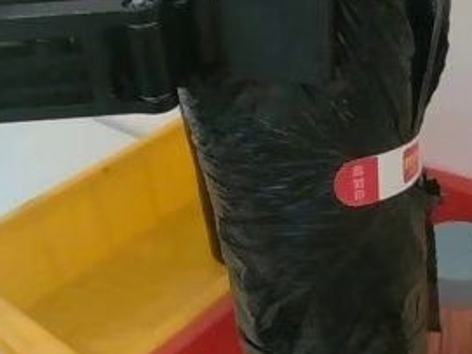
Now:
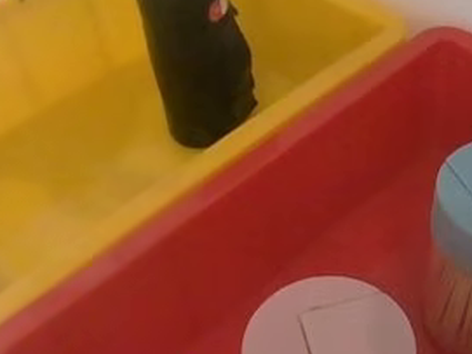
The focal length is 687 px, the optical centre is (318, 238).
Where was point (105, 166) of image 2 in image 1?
[167, 283]
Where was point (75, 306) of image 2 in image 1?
[190, 345]
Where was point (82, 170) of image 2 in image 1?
[150, 287]
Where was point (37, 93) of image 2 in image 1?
[111, 237]
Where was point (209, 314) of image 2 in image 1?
out of view
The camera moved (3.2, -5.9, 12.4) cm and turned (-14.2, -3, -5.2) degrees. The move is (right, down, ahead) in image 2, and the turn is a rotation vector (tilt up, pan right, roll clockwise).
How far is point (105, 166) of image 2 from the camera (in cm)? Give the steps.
Match in image 1: (167, 283)
Lens distortion: small
Corrected for the turn = (167, 283) rotated by (14.2, 3, 5.2) degrees = (207, 99)
Shift in x = 207 − 105 = 102 px
Pixels from centre = 207 − 318 = -111 px
Depth = (focal length × move right − pixels from centre × move ahead) ÷ shift = (687 × 3.2 − (-111) × 12.4) ÷ 102 = (2198.4 − (-1376.4)) ÷ 102 = 3574.8 ÷ 102 = 35.0 cm
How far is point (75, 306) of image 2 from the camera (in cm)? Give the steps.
Match in image 1: (190, 345)
Lens distortion: small
Corrected for the turn = (190, 345) rotated by (14.2, 3, 5.2) degrees = (226, 163)
Shift in x = 226 − 75 = 151 px
Pixels from centre = 226 − 318 = -92 px
Depth = (focal length × move right − pixels from centre × move ahead) ÷ shift = (687 × 3.2 − (-92) × 12.4) ÷ 151 = (2198.4 − (-1140.8)) ÷ 151 = 3339.2 ÷ 151 = 22.1 cm
